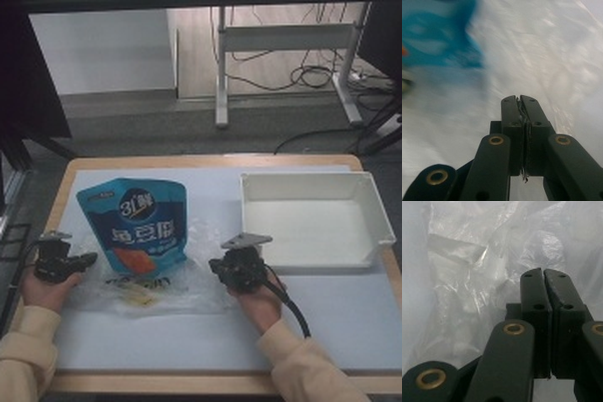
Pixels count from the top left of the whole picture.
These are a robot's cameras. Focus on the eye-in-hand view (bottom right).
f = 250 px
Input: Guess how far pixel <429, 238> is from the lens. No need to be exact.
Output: 4 inches
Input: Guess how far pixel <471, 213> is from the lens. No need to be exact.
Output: 5 inches
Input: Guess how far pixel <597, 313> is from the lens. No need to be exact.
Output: 5 inches
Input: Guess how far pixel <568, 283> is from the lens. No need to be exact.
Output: 4 inches
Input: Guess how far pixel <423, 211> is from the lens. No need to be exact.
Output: 5 inches
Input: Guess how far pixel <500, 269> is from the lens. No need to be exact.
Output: 5 inches
